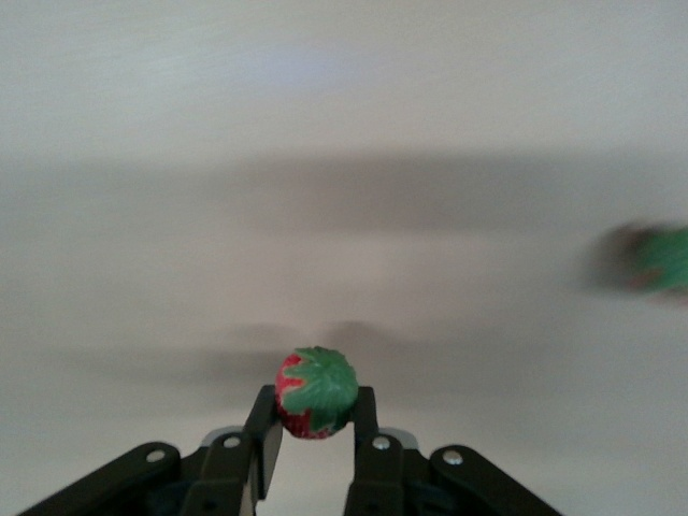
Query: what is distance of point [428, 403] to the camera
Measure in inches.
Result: 7.6 inches
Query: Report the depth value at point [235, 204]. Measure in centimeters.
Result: 16.3 centimeters
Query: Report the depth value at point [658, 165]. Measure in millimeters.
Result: 162 millimeters
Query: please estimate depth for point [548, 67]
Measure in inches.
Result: 5.9 inches
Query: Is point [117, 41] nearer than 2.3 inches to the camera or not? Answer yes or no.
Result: no
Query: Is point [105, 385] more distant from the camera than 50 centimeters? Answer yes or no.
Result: no
